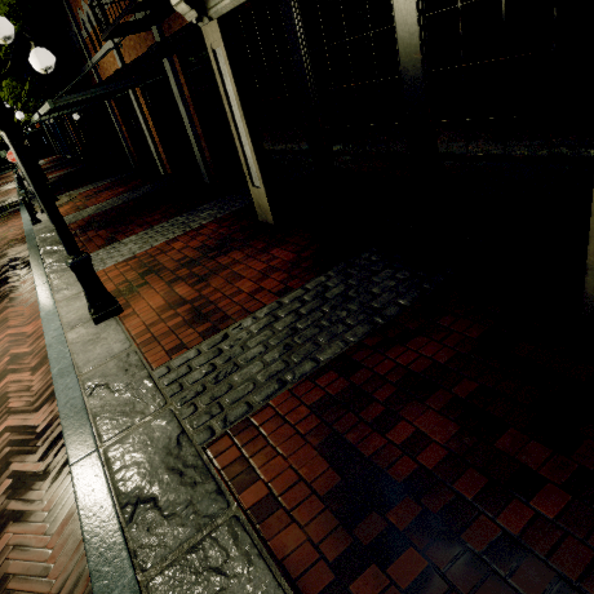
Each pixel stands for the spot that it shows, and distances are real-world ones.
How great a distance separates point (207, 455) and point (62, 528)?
3.69ft

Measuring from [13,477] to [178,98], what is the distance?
9138 millimetres

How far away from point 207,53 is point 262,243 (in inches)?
199

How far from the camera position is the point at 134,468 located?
3035 mm

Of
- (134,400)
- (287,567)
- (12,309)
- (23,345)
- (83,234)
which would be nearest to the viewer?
(287,567)

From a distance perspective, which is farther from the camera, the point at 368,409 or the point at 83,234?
the point at 83,234

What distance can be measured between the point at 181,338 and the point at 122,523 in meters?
2.06

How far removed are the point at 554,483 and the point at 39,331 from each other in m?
6.18

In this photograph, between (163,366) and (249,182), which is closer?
(163,366)

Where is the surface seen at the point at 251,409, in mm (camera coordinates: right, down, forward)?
(-371, 884, 3275)

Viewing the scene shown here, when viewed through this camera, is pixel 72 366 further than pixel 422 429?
Yes

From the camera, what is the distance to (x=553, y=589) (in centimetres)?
197

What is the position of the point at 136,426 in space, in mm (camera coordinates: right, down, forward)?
(-1347, 1075, 3408)

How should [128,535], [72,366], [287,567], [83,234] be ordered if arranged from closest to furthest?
[287,567] < [128,535] < [72,366] < [83,234]

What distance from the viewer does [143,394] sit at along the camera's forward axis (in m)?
3.75

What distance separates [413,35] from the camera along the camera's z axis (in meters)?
3.38

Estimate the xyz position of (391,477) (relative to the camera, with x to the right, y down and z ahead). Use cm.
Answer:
(56, 108, 257)

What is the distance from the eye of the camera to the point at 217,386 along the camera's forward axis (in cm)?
361

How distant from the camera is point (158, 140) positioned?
1320 centimetres

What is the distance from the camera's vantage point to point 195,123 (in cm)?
1016

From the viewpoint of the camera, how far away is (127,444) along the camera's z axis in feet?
10.7

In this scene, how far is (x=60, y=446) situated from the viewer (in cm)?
363

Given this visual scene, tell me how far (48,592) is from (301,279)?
354 cm
